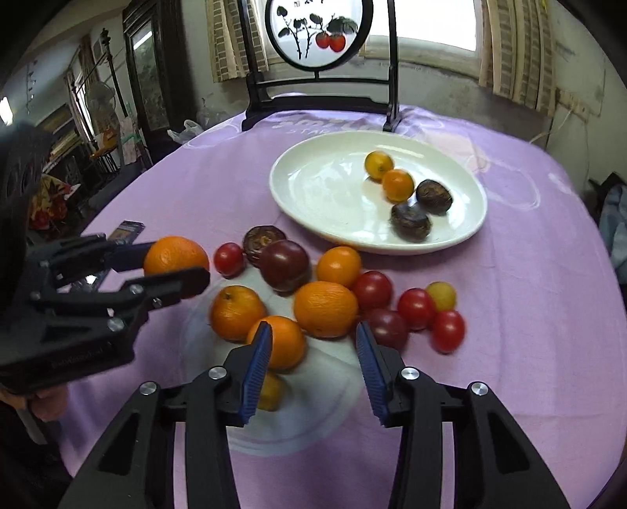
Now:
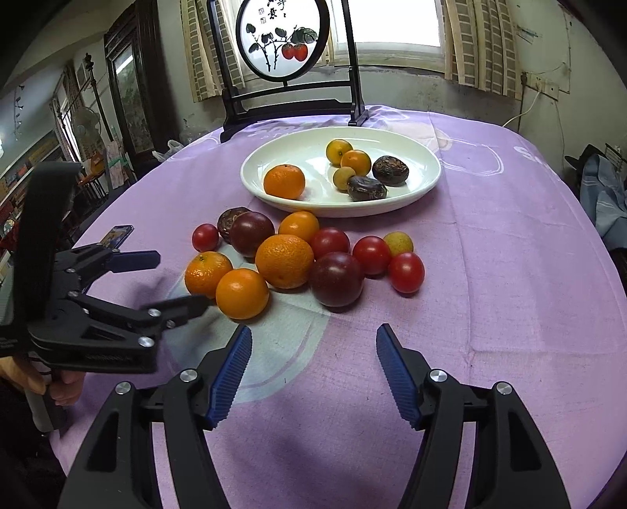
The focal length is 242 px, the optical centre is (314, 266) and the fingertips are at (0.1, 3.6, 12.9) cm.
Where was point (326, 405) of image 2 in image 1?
[358, 460]
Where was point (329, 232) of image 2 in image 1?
[373, 279]
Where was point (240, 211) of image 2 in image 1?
[269, 232]
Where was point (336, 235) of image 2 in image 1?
[380, 281]
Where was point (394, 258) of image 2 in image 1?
[438, 314]
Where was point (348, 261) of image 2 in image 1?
[394, 320]
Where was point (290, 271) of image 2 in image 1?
[331, 325]
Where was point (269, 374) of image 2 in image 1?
[303, 428]
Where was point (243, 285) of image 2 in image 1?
[279, 335]
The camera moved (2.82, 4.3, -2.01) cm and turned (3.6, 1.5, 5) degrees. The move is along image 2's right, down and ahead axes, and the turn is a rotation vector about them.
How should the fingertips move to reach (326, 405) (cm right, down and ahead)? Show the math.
In image 1: (358, 460)
Lens distortion: too large to triangulate
Depth ≈ 12.6 cm
Right of the camera ≈ 0.7 cm
Down from the camera ≈ 8.2 cm
Offset = (right, down, depth) − fingertips = (0.7, 8.2, 12.6) − (0.1, 3.6, 12.9) = (0.6, 4.6, -0.3) cm
Between the fingers? no
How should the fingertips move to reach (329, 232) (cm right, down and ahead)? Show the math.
In image 1: (373, 279)
Lens distortion: small
With the camera's turn undone = (373, 279) rotated by (-3.6, -1.5, -5) degrees = (368, 289)
Disparity in y = 289 − 232 = 57 px
Pixels from centre = 289 − 266 = 23 px
Depth = (focal length × move down − pixels from centre × move ahead) / disparity = (242 × 4.3 − 23 × (-2.01)) / 57 = (1040.6 − (-46.23)) / 57 = 1086.83 / 57 = 19.1 cm
Right of the camera = (x − centre x) × depth / focal length = (329 − 314) × 19.1 / 242 = 1.2 cm
Down from the camera = (y − centre y) × depth / focal length = (232 − 266) × 19.1 / 242 = -2.7 cm
Offset = (right, down, depth) − fingertips = (1.2, -2.7, 19.1) − (0.1, 3.6, 12.9) = (1.1, -6.3, 6.2) cm
Between the fingers? no
